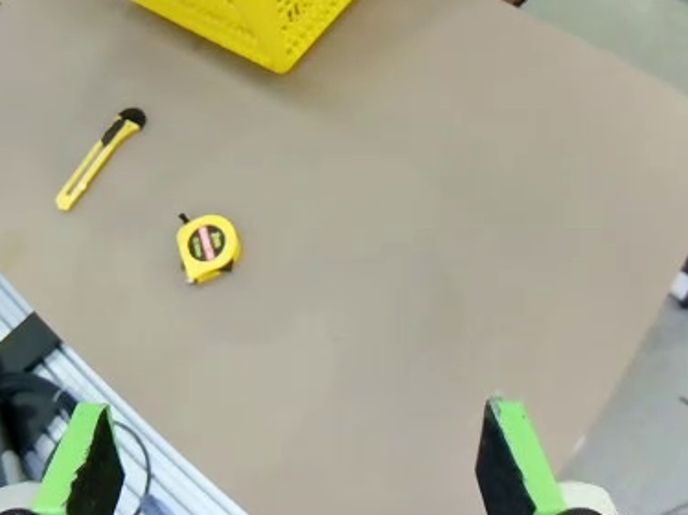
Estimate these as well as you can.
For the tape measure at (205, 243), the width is 6.1 cm.
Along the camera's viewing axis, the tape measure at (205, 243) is 64.6 cm out.
